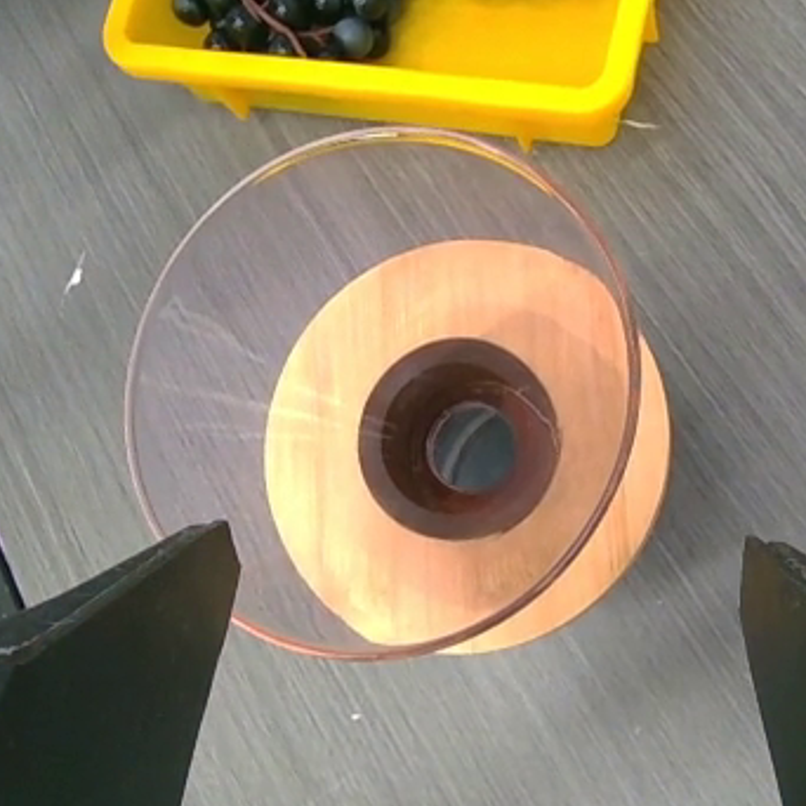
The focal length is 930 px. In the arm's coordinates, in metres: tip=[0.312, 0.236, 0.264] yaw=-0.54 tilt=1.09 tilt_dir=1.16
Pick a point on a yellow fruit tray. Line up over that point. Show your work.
Yellow fruit tray: at (529, 57)
Going straight down, the gripper lands at: (575, 588)
Offset right in the image ≈ -0.040 m
Offset up in the image ≈ 0.252 m
Image right, in the arm's axes = (cos(yaw), sin(yaw)) = (cos(-0.54), sin(-0.54)) = (0.858, -0.514)
Image up, in the arm's axes = (-sin(yaw), cos(yaw)) = (0.514, 0.858)
Move = offset right × image right + offset up × image up = -0.040 × (0.858, -0.514) + 0.252 × (0.514, 0.858) = (0.095, 0.237) m
New position = tip + move = (0.312, 0.236) + (0.095, 0.237) = (0.407, 0.473) m
Length of the move = √(0.095² + 0.237²) = 0.255 m
Lined up already (within 0.02 m)? 0.255 ≥ 0.02, so no
